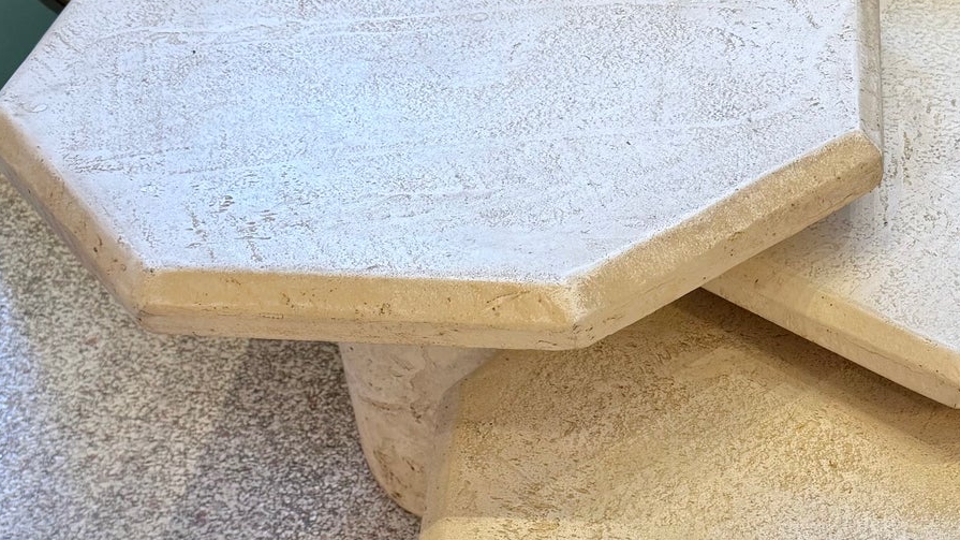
- How far off is the faux travertine table top at 448,96 from whoever took this picture (meters)? Digits only.
= 1.6
